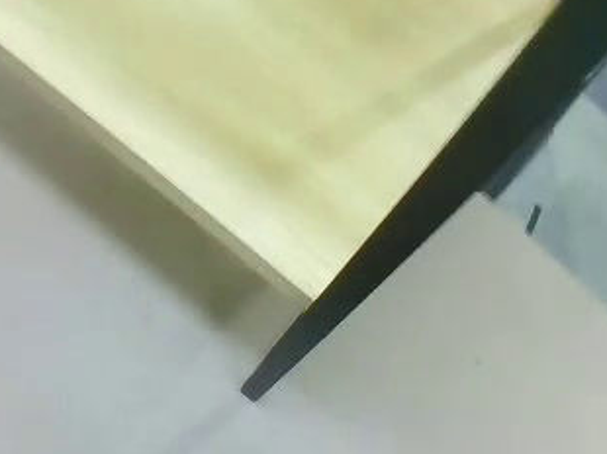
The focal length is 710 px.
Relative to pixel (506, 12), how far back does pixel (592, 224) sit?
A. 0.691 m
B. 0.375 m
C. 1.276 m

C

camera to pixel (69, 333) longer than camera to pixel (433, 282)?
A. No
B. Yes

A

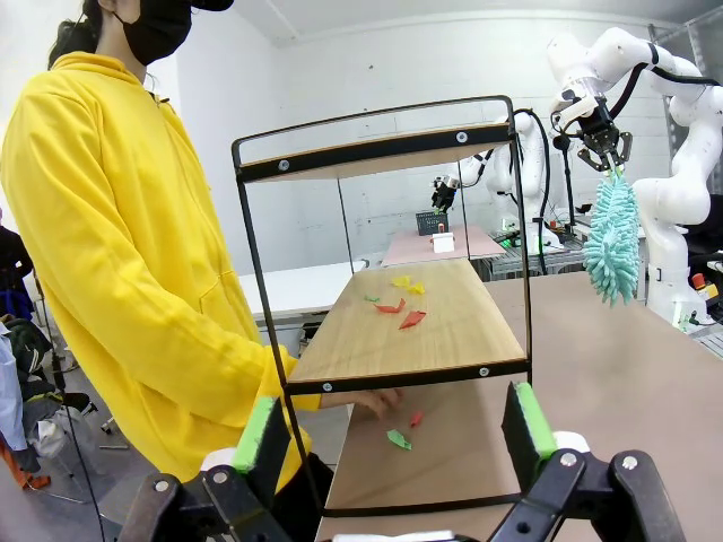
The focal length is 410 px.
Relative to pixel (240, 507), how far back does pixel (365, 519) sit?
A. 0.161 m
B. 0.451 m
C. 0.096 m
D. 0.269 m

D

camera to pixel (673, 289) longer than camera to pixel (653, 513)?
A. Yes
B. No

A

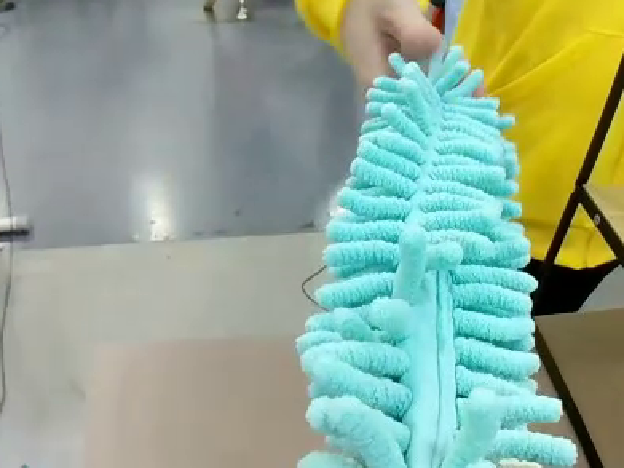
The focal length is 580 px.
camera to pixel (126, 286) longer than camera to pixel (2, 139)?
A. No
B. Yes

A

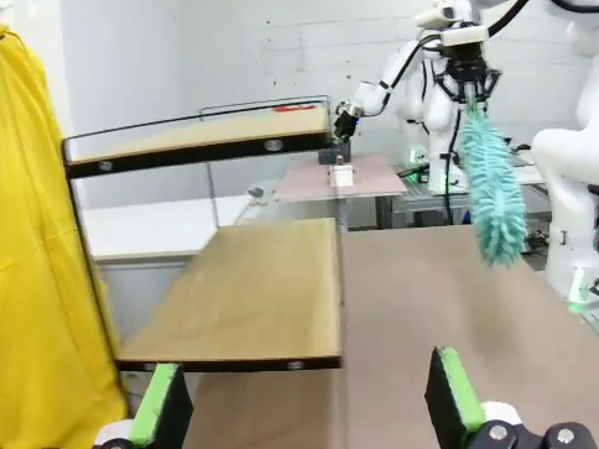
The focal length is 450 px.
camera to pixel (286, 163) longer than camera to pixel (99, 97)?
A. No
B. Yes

B

